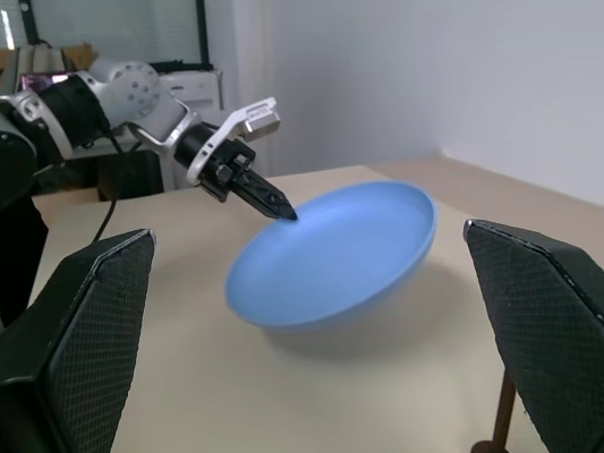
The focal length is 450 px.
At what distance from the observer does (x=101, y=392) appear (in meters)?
0.069

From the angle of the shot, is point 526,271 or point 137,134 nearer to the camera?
point 526,271

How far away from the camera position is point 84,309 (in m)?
0.064

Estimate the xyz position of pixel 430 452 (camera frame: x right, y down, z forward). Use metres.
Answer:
(0.081, 0.144, 0.294)

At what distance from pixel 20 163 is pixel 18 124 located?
0.041m

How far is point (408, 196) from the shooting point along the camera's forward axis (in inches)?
16.90

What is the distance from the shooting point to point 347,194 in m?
0.484

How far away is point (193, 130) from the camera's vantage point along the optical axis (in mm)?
467

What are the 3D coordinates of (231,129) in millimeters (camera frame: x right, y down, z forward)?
(-75, -104, 471)

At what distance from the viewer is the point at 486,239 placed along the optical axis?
96 mm

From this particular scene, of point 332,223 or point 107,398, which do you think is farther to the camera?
point 332,223

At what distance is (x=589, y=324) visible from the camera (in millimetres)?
67

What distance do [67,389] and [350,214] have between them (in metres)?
0.424

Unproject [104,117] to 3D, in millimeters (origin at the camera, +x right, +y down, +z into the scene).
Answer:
(-191, -106, 415)

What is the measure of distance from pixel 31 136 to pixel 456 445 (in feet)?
1.335

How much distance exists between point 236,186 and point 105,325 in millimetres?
410

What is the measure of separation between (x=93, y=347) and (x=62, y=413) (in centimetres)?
1.1

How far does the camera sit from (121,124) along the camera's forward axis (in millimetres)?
435

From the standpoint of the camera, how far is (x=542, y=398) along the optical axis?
3.10 inches

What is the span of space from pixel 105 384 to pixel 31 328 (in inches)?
0.66

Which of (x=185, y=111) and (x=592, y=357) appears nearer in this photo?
(x=592, y=357)
